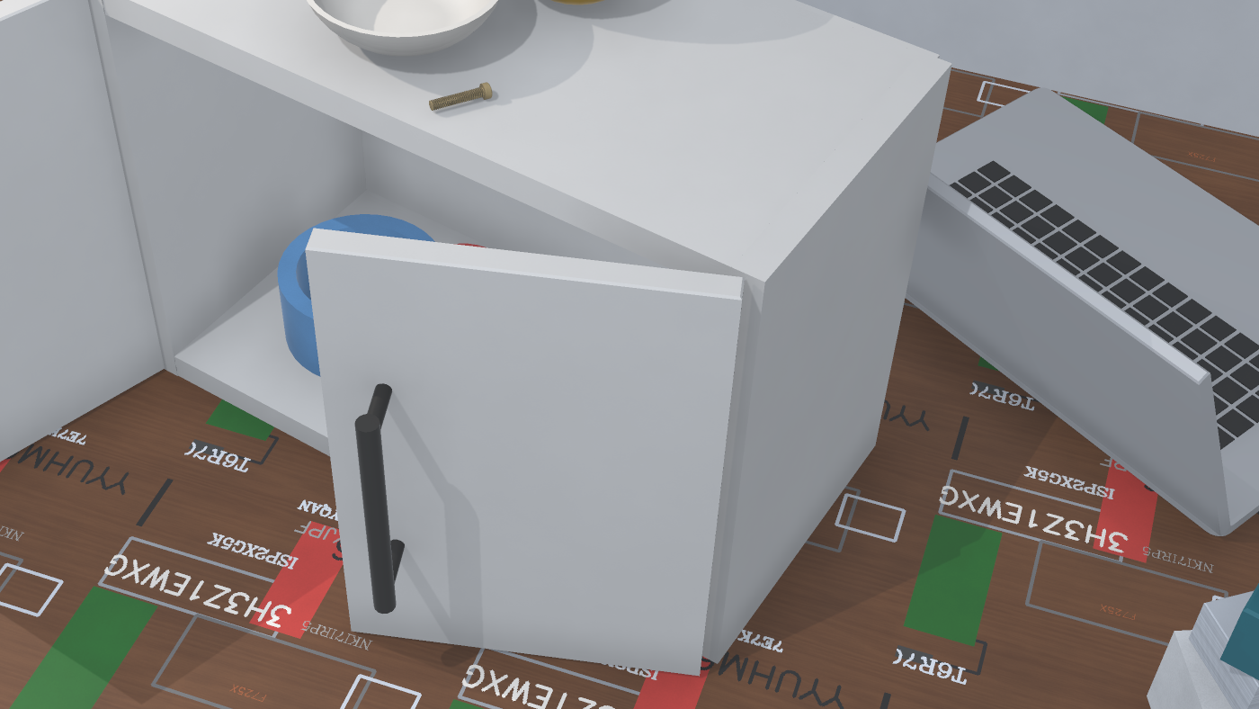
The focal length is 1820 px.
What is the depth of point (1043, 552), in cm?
102.3
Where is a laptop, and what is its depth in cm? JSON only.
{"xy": [1075, 331], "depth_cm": 93.6}
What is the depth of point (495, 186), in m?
0.824
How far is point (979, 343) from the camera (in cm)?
111.2
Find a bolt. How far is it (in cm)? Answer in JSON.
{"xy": [462, 96], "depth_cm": 83.8}
